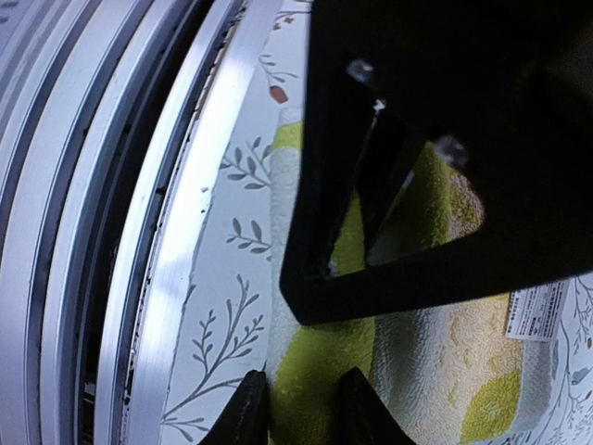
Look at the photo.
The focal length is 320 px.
**How far is the surface at (44, 146) located from the surface at (231, 359)? (in cm) Just the number.**
11.6

**Who's closer to the camera, the surface at (334, 47) or the surface at (88, 417)?**
surface at (334, 47)

**Quick one: depth of the surface at (439, 358)? (in cm) Just the number.**
10.2

